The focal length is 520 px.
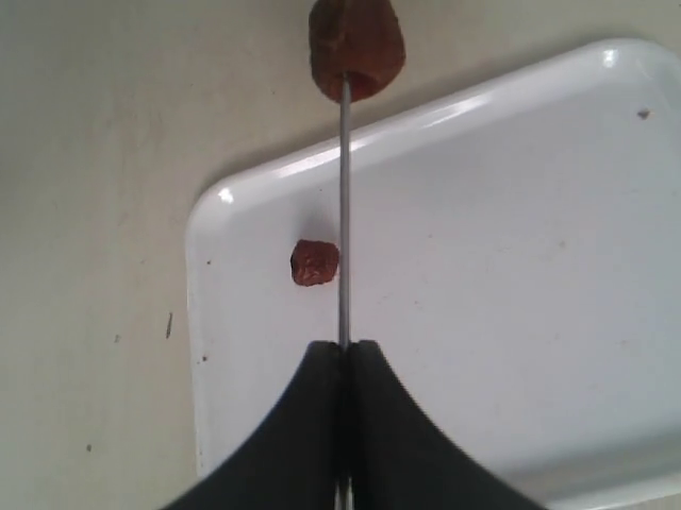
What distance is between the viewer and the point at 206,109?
341mm

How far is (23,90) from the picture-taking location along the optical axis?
1.350 ft

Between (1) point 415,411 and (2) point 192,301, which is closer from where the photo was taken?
(1) point 415,411

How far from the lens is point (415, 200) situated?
26.7 cm

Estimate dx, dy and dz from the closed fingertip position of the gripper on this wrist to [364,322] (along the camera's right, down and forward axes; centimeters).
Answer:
(1.1, 0.8, 12.9)

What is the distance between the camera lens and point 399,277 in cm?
25.3

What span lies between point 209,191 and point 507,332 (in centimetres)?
17.6

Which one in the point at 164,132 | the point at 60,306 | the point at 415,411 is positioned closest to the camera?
the point at 415,411

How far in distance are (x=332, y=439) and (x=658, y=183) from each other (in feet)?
0.699

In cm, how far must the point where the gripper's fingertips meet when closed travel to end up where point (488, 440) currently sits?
12.1

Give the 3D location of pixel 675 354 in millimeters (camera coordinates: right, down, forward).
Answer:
(131, 47, 206)

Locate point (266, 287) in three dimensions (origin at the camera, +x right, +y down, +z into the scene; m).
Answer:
(-0.038, 0.028, 0.273)

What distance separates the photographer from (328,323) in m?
0.255

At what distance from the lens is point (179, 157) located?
0.332m

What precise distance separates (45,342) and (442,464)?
0.985 feet

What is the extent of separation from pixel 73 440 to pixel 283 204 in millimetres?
164

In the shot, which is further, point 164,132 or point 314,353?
point 164,132

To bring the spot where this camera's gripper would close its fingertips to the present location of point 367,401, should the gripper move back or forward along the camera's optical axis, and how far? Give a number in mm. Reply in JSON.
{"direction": "back", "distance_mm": 31}

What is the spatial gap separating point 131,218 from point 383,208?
6.31 inches

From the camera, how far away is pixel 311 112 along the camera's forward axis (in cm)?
31.3

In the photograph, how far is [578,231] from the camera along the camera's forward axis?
235 mm

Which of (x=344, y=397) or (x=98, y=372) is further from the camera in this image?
(x=98, y=372)

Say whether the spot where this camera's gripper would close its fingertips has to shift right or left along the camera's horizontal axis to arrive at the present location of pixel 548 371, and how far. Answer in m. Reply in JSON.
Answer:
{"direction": "right", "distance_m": 0.084}

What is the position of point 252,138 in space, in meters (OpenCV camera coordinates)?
(-0.052, -0.058, 0.320)

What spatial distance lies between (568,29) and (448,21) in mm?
66

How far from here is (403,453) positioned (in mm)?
74

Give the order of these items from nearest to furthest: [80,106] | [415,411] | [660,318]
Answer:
[415,411] < [660,318] < [80,106]
